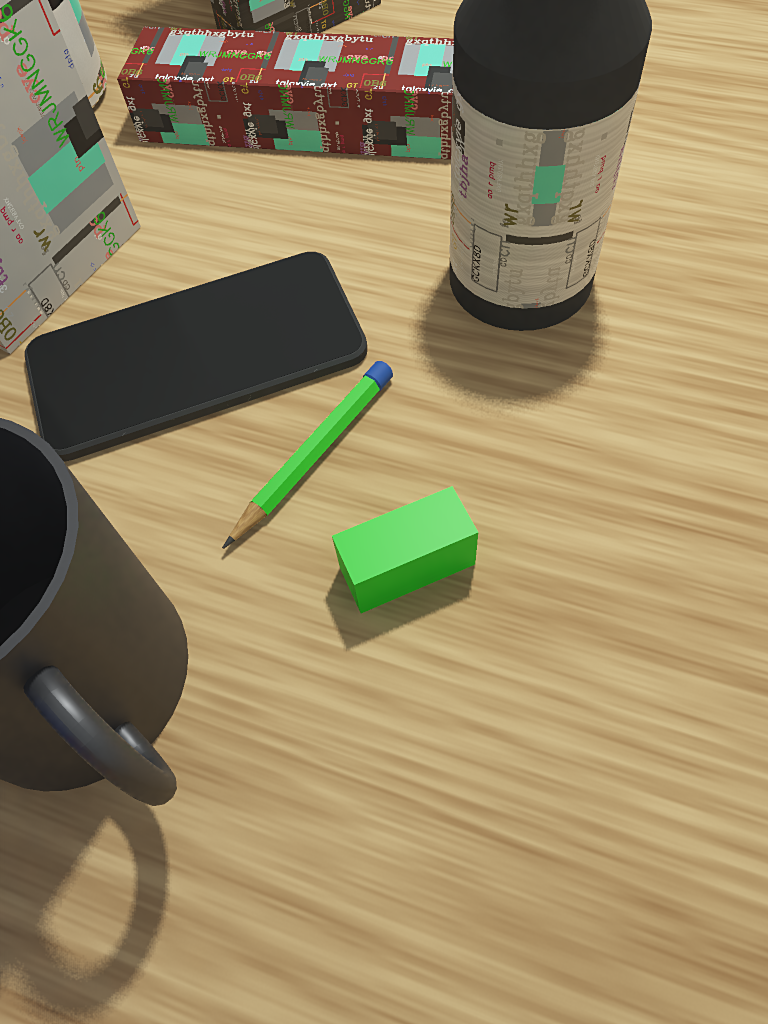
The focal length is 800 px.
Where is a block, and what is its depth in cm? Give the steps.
Pixel: (406, 549)
Opposite edges: (343, 575), (471, 521)
Size in pixels = √((471 - 343)² + (575 - 521)²) = 139 px
Real size ≈ 5.1 cm
Distance from the camera = focal length · real size / size in pixels = 800 · 5.1 / 139 = 29.4 cm
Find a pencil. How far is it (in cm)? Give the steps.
Pixel: (312, 449)
Opposite edges: (223, 548), (387, 365)
Size in pixels = √((387 - 223)² + (548 - 365)²) = 246 px
Real size ≈ 10.8 cm
Distance from the camera = focal length · real size / size in pixels = 800 · 10.8 / 246 = 35.1 cm
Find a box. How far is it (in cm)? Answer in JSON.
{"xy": [292, 91], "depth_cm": 41.1}
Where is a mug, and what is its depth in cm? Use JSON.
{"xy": [78, 637], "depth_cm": 21.9}
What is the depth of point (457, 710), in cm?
29.0
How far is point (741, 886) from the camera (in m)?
0.26
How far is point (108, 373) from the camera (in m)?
0.36
